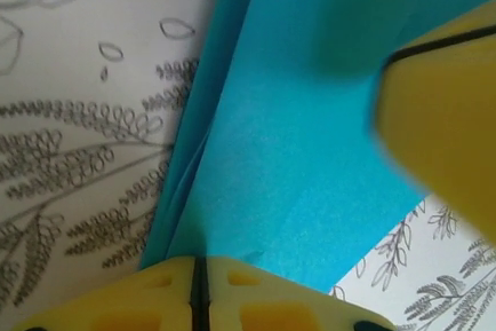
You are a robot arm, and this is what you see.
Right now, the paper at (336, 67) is 54 millimetres from the gripper tips.
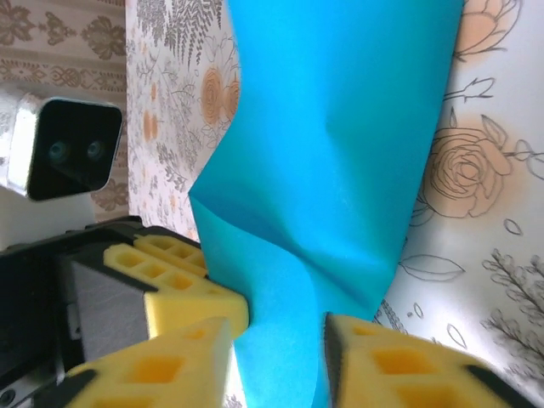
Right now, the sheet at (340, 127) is 62 millimetres from the gripper tips.
